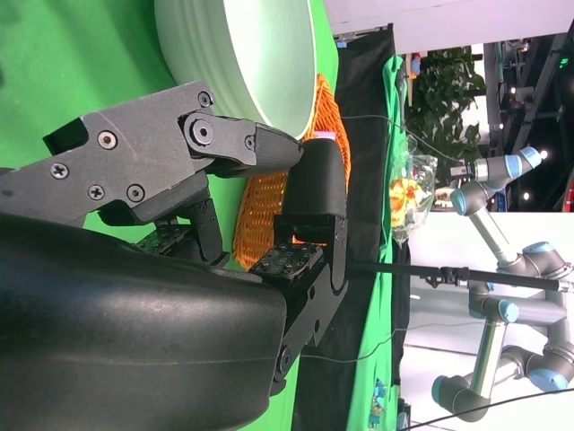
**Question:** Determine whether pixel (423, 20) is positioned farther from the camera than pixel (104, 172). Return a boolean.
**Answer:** true

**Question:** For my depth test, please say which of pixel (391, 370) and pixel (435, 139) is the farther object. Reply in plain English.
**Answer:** It would be pixel (435, 139).

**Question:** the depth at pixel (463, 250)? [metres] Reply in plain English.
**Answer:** Depth: 1.88 m.

